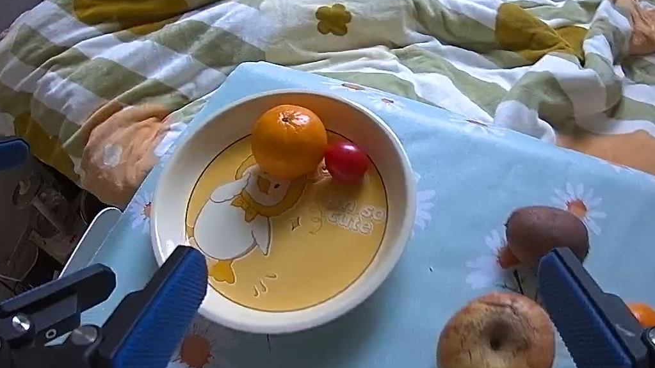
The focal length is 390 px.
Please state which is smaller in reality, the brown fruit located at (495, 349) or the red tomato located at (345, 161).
red tomato
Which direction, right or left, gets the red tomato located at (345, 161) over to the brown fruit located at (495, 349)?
right
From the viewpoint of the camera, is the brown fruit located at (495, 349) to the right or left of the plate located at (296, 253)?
right
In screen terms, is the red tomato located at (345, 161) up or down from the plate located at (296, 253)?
up
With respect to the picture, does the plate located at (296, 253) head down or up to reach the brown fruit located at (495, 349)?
down
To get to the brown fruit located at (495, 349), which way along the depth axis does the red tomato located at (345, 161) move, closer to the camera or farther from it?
closer
